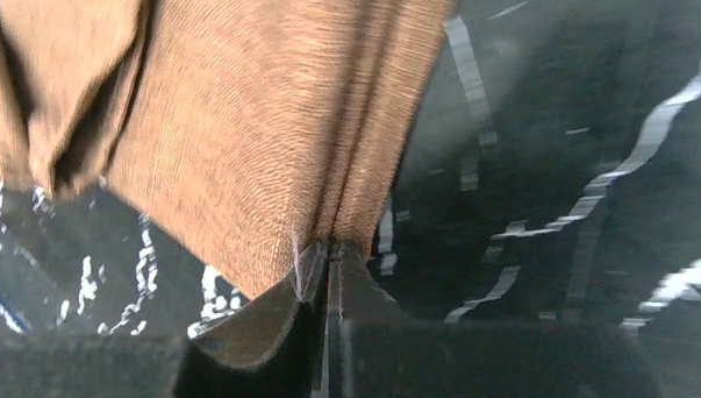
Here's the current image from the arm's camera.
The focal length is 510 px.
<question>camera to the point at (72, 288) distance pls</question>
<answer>26.8 centimeters.</answer>
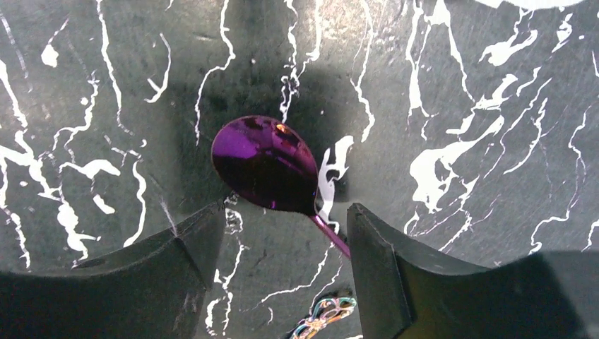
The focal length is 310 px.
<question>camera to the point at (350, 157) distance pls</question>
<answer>14.6 centimeters.</answer>
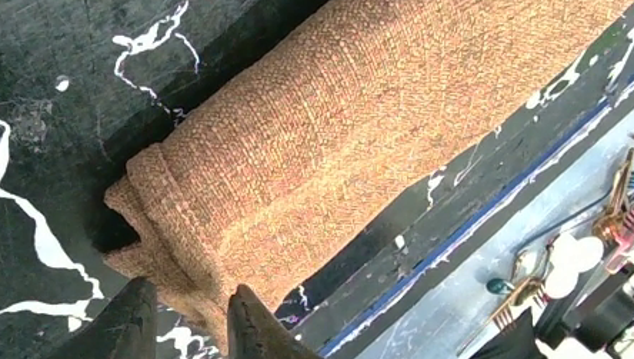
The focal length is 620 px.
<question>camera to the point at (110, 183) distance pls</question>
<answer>14.4 centimeters.</answer>
